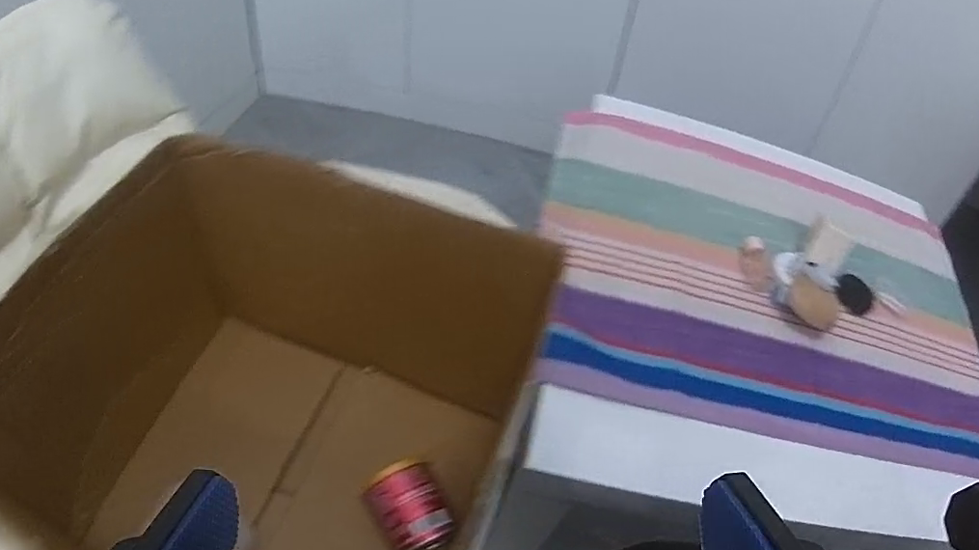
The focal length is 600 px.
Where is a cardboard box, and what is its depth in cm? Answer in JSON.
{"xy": [269, 320], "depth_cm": 51.1}
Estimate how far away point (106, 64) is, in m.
0.430
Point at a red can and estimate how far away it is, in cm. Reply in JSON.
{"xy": [414, 516], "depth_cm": 39.3}
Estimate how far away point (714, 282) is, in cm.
56.1
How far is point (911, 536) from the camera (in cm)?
40.3
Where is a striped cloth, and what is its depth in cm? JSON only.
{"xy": [655, 320], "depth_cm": 52.5}
